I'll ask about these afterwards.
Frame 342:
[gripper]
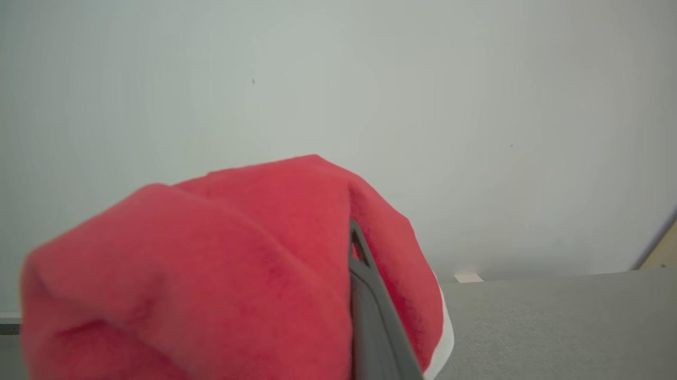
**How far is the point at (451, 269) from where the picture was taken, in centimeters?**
64.5 cm

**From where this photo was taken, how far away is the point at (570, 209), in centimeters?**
59.7 cm

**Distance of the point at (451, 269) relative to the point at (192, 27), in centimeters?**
70.5 cm

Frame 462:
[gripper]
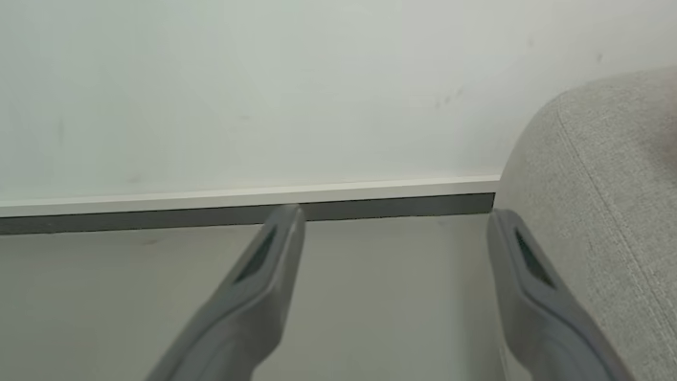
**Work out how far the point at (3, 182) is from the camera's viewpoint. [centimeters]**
80.5 cm

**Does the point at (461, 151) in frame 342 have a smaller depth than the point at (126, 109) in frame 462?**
yes

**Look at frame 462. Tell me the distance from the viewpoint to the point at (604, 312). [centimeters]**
21.7 cm

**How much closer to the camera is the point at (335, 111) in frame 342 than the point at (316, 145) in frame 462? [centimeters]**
25.5 cm

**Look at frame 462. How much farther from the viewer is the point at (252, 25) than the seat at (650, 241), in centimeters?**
38.0 cm

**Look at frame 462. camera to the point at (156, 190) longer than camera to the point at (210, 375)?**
yes

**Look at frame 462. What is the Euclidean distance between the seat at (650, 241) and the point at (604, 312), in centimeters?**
4.3 cm

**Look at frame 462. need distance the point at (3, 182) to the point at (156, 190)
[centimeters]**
25.0 cm

